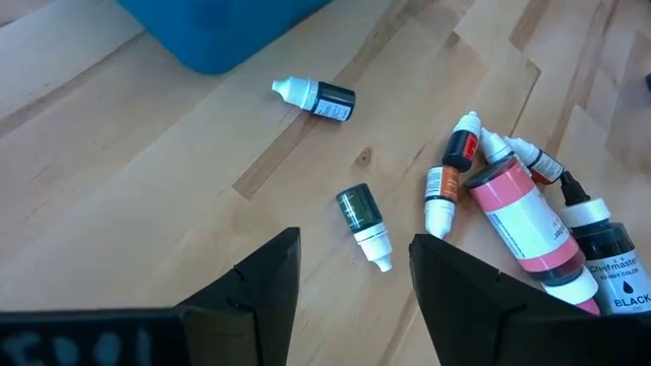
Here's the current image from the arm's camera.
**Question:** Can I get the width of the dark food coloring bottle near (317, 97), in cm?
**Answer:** 1.7

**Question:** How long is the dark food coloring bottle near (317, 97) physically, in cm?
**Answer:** 4.8

